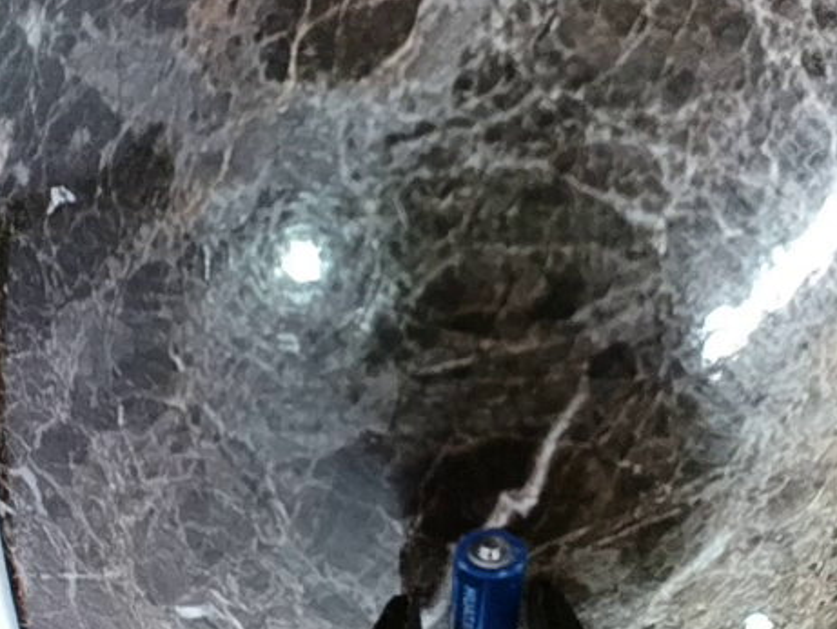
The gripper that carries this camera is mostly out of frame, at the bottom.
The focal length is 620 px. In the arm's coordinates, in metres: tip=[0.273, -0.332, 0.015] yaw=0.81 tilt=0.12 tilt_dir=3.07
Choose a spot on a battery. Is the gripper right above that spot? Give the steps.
Battery: pixel (491, 557)
Where the gripper would land: (477, 618)
Offset right in the picture ≈ 0.003 m
Offset up in the picture ≈ 0.019 m
Picture right, in the arm's axes = (cos(yaw), sin(yaw)) = (cos(0.81), sin(0.81)) = (0.689, 0.724)
Picture up, in the arm's axes = (-sin(yaw), cos(yaw)) = (-0.724, 0.689)
Move = offset right × picture right + offset up × picture up = 0.003 × (0.689, 0.724) + 0.019 × (-0.724, 0.689) = (-0.012, 0.015) m
Goal = tip + move = (0.273, -0.332) + (-0.012, 0.015) = (0.261, -0.317) m
Distance to move = √((-0.012)² + 0.015²) = 0.019 m
Lined up (within 0.02 m)? 0.019 < 0.02, so yes
